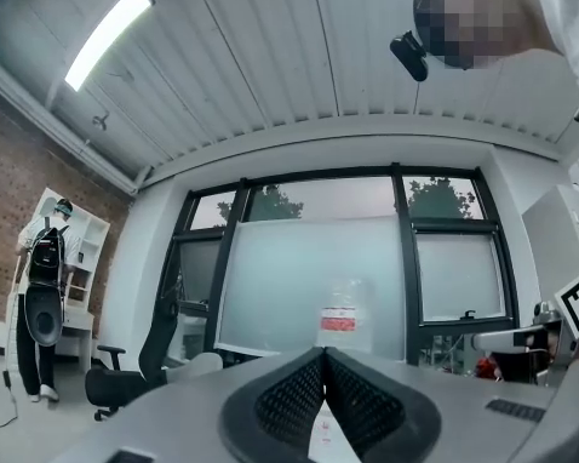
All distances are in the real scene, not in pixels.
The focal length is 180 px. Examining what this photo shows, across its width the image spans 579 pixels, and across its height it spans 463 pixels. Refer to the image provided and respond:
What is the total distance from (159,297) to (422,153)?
3.224 metres

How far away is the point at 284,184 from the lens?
2.105 m

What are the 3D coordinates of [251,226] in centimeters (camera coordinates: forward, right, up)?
(195.6, -40.3, 6.1)

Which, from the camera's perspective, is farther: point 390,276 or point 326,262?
point 326,262

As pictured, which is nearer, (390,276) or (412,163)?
(390,276)

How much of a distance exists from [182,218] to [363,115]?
2.465 meters

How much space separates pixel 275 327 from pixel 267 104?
80.29 inches

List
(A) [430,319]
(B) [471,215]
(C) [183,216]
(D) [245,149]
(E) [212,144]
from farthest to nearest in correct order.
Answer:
(C) [183,216], (E) [212,144], (D) [245,149], (B) [471,215], (A) [430,319]

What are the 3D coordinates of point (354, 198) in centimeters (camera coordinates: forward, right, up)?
(171.2, 61.9, 33.8)

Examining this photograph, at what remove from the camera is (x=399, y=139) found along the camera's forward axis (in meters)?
1.430

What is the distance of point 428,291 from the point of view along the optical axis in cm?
108.1

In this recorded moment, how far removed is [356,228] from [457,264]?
90.9 cm

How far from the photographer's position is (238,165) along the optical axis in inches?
81.76

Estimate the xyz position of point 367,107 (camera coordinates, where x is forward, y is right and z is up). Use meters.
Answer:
(1.473, 0.670, 1.182)

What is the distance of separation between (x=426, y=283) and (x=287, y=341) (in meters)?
1.207

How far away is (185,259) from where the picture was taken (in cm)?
216.4

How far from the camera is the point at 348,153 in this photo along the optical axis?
66.46 inches

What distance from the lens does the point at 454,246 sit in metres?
1.139

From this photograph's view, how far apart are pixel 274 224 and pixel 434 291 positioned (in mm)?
1550

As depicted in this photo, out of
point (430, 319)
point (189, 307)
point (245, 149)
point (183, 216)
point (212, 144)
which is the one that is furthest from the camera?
point (183, 216)

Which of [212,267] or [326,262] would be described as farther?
[212,267]

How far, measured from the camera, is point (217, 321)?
1554 millimetres

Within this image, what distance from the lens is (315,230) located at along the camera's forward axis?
166.0 centimetres
